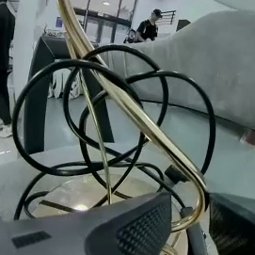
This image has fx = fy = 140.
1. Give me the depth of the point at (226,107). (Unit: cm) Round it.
Its depth is about 23 cm.
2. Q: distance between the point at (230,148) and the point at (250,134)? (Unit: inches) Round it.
Looks like 14 in.
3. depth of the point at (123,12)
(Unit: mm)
5473 mm from the camera.
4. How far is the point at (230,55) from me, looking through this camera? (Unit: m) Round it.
It's roughly 0.21 m from the lens.
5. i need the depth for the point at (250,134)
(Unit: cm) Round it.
The depth is 111 cm.
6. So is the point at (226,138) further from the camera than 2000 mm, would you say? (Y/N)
N
